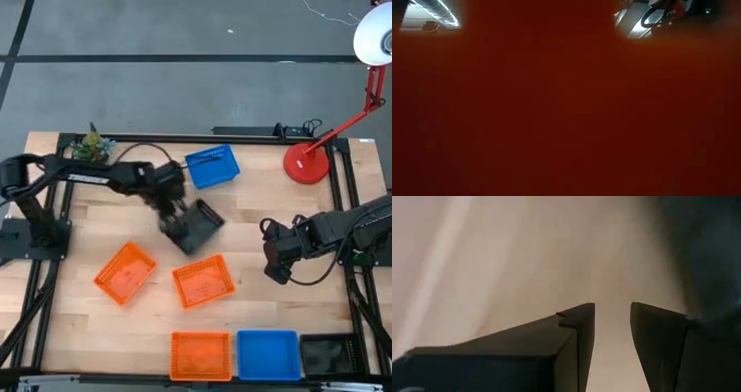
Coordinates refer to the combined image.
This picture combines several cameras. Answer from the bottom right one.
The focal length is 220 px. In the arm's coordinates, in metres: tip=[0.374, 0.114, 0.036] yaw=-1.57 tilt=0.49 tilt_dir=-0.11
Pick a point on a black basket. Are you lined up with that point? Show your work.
Black basket: pixel (730, 246)
Spot straight below the gripper: (606, 312)
Gap right in the picture ≈ 0.079 m
Gap up in the picture ≈ 0.041 m
Picture right, in the arm's axes = (cos(yaw), sin(yaw)) = (cos(-1.57), sin(-1.57)) = (0.001, -1.000)
Picture up, in the arm's axes = (-sin(yaw), cos(yaw)) = (1.000, 0.001)
Move = gap right * picture right + gap up * picture up = 0.079 * (0.001, -1.000) + 0.041 * (1.000, 0.001) = (0.041, -0.079) m
Target = tip + move = (0.374, 0.114) + (0.041, -0.079) = (0.415, 0.035) m
Distance to move = sqrt(0.041^2 + (-0.079)^2) = 0.089 m
Lined up (within 0.02 m)? 0.089 >= 0.02, so no
